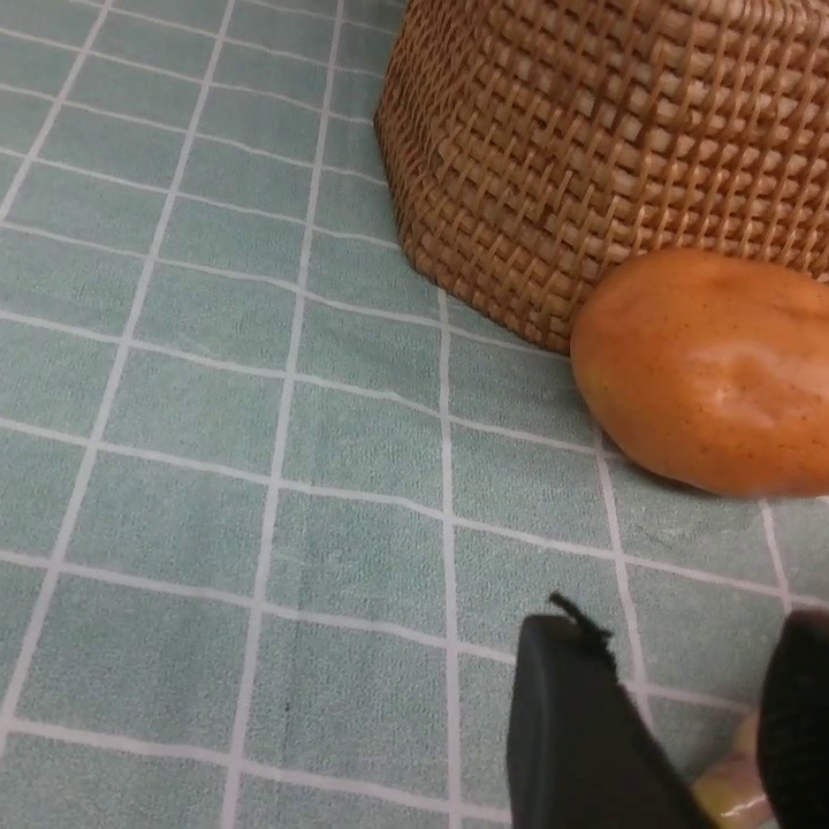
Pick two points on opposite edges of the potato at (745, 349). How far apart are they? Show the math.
True size ≈ 6.8 cm
Edges: (715, 494), (764, 262)
Size in pixels = √((764 - 715)² + (494 - 262)²) = 237 px
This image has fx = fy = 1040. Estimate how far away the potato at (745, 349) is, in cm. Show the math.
Depth = focal length · true size / size in pixels = 1040 · 6.8 / 237 = 29.8 cm
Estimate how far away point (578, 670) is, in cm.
9.8
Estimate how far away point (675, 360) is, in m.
0.279
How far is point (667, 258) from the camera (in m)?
0.302
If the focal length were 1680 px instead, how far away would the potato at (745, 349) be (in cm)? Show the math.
Depth = focal length · true size / size in pixels = 1680 · 6.8 / 237 = 48.2 cm
